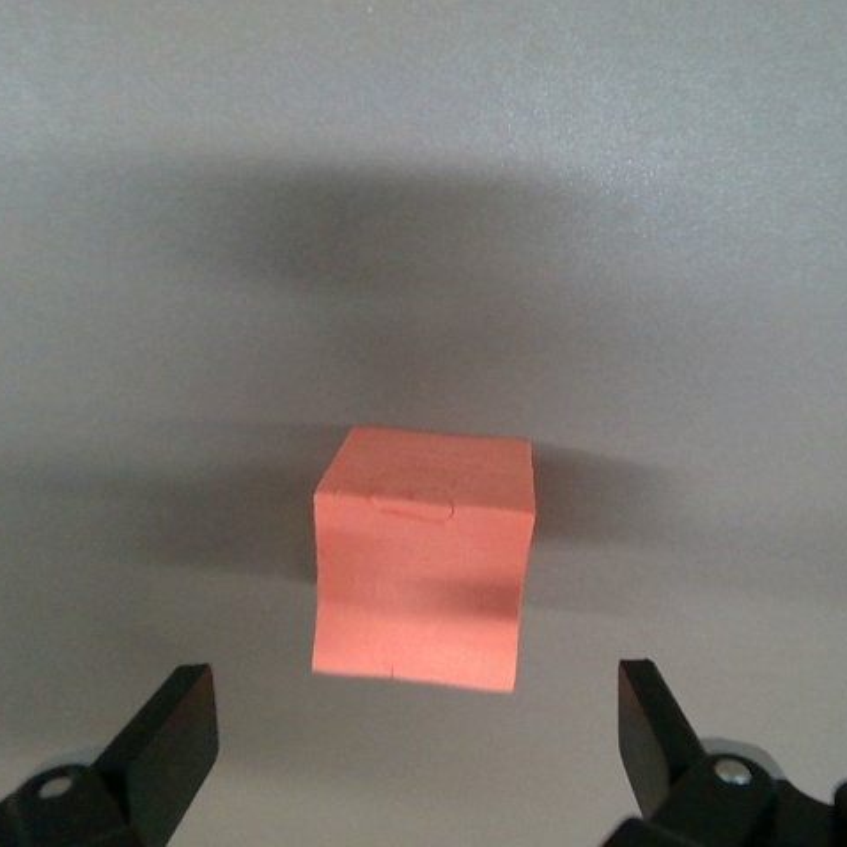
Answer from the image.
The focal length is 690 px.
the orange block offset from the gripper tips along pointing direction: 2.8 centimeters.
